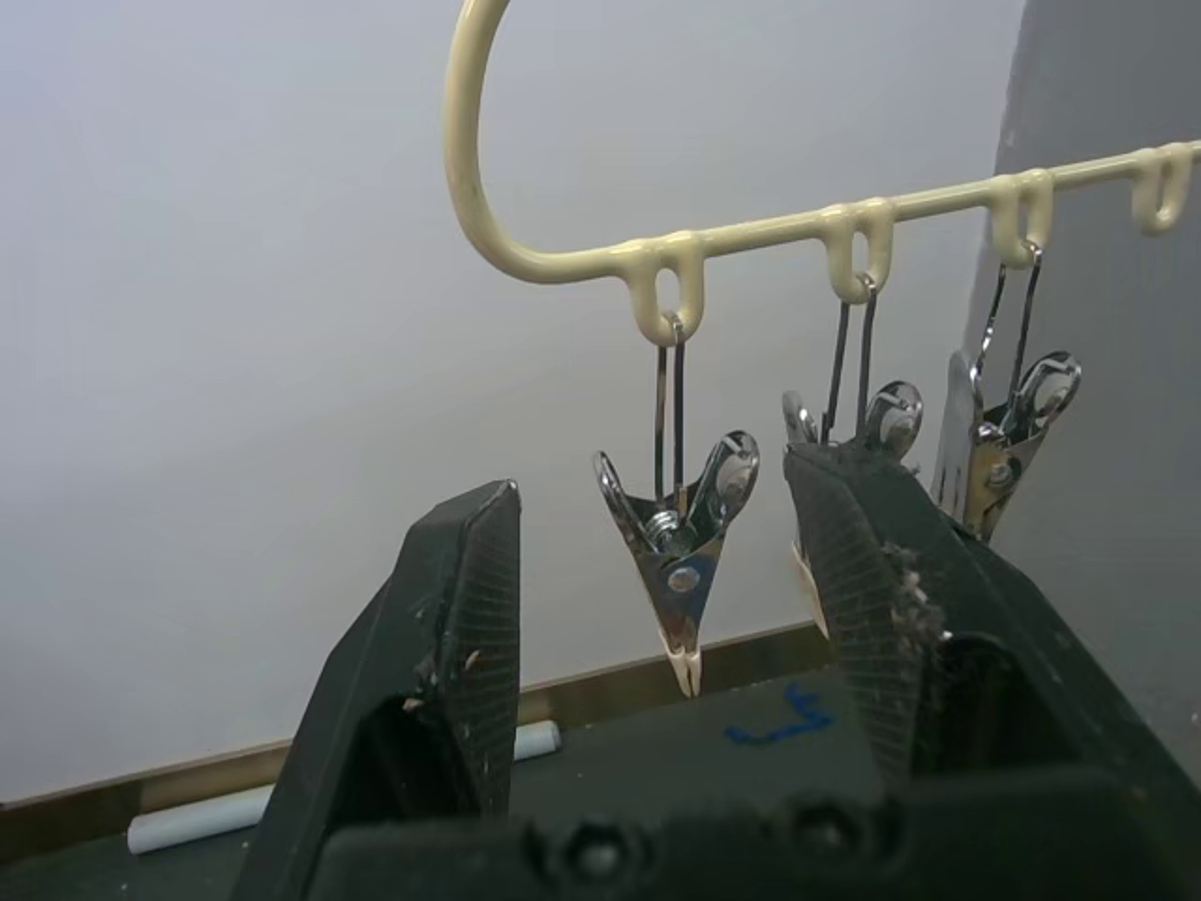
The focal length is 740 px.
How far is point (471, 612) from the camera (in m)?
0.075
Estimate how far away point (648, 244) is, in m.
0.141
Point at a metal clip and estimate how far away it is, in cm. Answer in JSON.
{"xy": [672, 534], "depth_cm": 18.5}
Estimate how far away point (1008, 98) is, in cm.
84.4
